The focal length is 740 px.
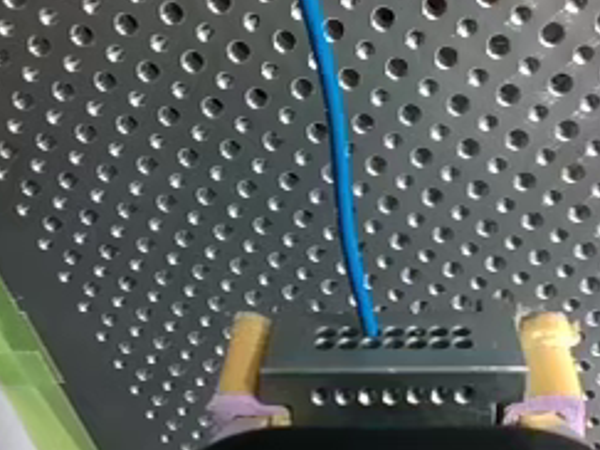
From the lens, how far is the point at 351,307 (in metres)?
0.364

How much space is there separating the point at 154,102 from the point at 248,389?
8.82 inches

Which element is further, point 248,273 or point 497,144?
point 248,273

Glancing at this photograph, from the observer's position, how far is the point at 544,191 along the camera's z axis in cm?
30.5

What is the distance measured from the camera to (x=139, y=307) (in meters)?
0.390

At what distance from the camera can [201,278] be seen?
1.218ft

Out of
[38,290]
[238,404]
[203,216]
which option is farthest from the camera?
[38,290]

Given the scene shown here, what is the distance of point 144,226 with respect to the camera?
1.179ft

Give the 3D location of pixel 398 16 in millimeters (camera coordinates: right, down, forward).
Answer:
(37, -78, 278)

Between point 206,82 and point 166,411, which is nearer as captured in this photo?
point 206,82

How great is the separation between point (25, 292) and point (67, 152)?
0.311ft

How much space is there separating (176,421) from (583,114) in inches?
11.32

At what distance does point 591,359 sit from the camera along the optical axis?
0.350 metres

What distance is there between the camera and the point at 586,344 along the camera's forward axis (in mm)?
346

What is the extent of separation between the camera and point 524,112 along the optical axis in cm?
28.8

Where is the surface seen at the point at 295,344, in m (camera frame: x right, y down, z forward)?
(-0.001, 0.019, 0.118)

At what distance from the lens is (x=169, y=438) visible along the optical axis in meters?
0.449

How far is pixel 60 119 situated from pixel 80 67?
0.030m

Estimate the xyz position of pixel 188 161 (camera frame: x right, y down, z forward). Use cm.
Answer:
(-4.8, -2.8, 33.6)

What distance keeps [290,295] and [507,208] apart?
116 millimetres

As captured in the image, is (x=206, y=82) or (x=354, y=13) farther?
(x=206, y=82)

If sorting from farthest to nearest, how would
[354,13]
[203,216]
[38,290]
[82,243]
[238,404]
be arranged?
[38,290] → [82,243] → [203,216] → [354,13] → [238,404]

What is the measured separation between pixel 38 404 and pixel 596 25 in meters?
0.364
